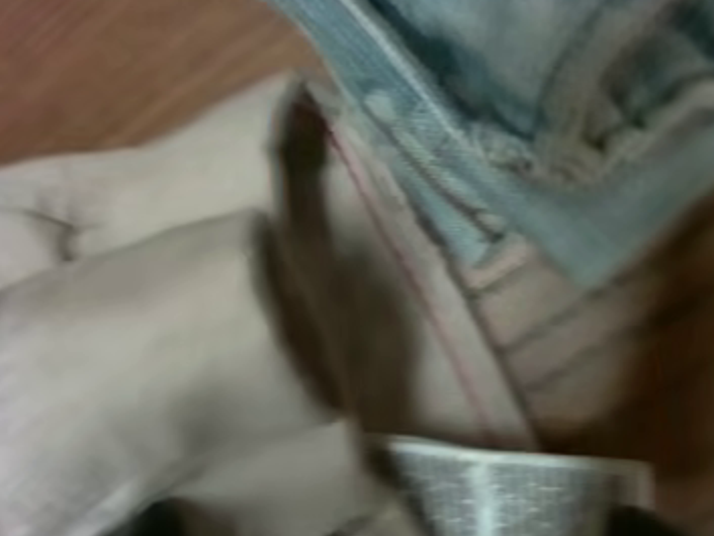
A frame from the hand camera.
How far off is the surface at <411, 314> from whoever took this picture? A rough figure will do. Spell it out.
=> Twelve centimetres.
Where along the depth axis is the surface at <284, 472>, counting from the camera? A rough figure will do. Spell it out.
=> Ten centimetres.
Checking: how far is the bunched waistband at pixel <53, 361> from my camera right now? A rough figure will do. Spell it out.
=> Eleven centimetres.
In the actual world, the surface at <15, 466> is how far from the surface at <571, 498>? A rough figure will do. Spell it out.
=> Nine centimetres.
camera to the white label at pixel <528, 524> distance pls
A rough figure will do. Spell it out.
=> Eleven centimetres.
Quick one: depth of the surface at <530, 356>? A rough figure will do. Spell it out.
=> Eleven centimetres.
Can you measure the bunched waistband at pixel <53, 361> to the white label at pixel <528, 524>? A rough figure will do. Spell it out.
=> Eight centimetres.
